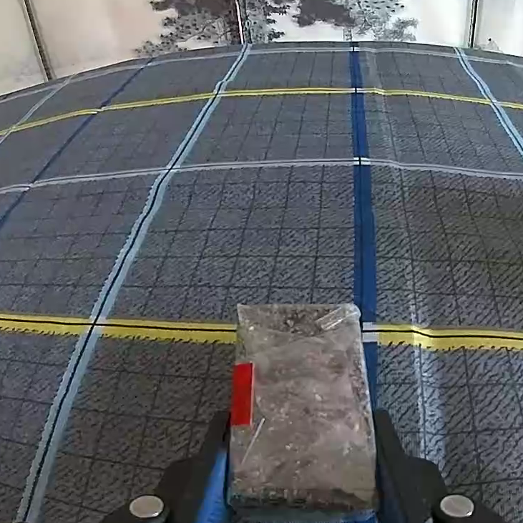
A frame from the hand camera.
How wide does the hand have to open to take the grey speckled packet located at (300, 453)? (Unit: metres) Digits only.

0.030

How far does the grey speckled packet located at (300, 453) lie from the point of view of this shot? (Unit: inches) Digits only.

3.8

